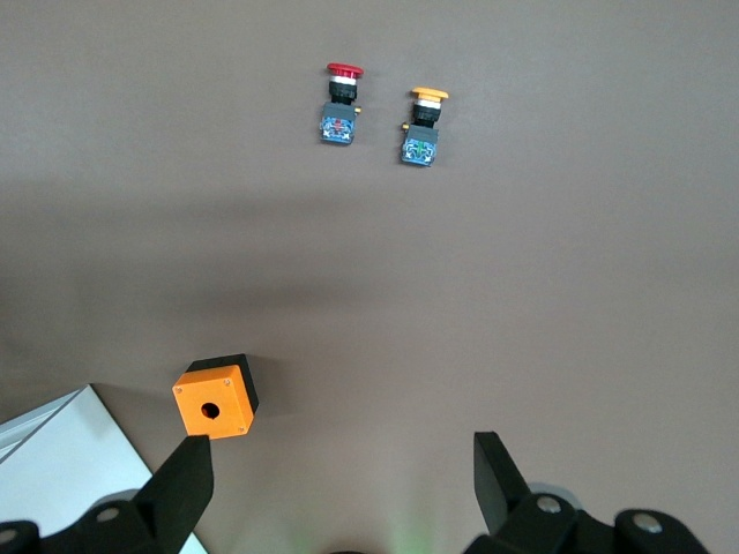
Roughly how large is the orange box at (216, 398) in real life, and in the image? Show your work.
Real size ~ 9.7 cm
Endpoints: (205, 360), (227, 436)
Apparent size = sqrt((227 - 205)**2 + (436 - 360)**2) = 79 px
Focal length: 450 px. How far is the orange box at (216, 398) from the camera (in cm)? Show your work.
Distance from the camera = focal length * real size / apparent size = 450 * 9.7 / 79 = 55.3 cm
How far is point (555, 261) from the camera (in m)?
0.537
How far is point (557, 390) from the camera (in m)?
0.588
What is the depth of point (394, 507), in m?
0.642
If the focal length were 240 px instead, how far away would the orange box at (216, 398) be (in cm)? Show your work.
Distance from the camera = focal length * real size / apparent size = 240 * 9.7 / 79 = 29.5 cm
